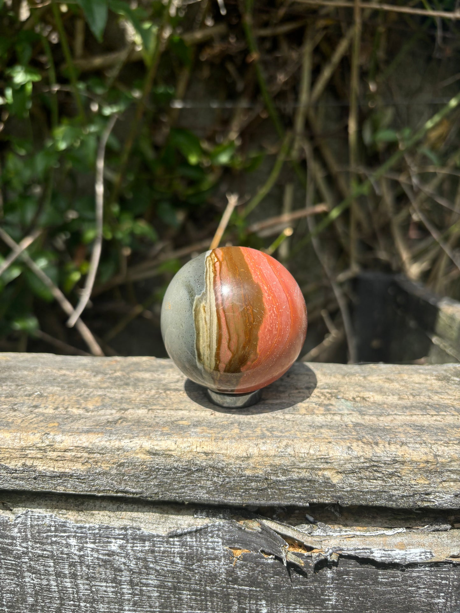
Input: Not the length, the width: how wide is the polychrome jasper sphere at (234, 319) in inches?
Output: It's about 2.3 in across.
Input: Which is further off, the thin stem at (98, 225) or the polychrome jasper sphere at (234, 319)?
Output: It's the thin stem.
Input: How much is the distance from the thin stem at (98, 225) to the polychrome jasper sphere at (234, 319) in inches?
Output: Roughly 6.4 in in a straight line.
